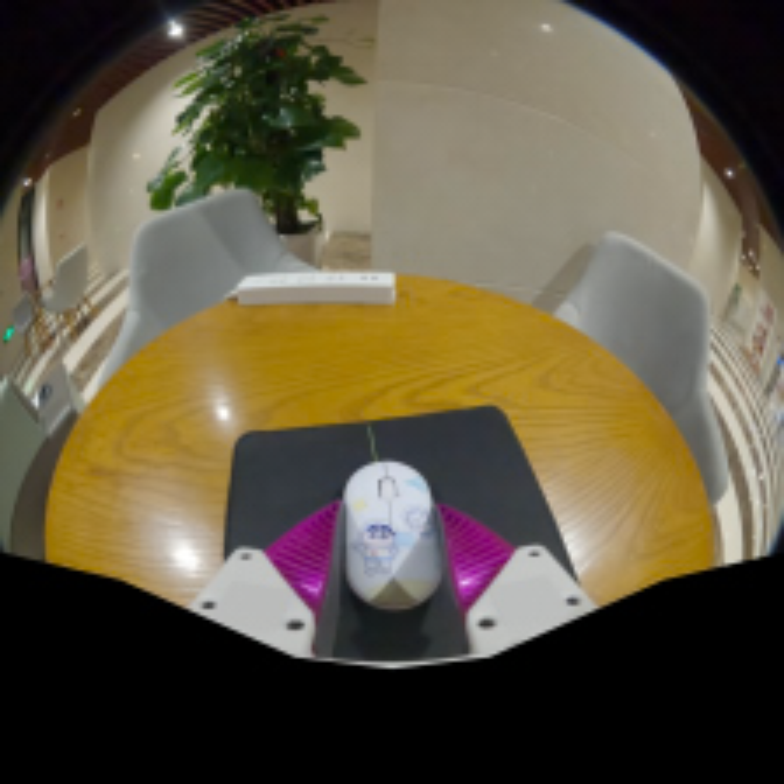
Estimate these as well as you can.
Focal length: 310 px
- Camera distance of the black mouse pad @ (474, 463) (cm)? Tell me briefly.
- Somewhere near 24.0cm.
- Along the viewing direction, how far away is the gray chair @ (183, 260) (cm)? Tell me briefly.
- Somewhere near 75.8cm.
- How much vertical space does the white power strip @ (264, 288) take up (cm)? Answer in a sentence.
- Its top is 2.9cm up.
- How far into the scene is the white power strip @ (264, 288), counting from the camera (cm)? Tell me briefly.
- Estimated at 40.5cm.
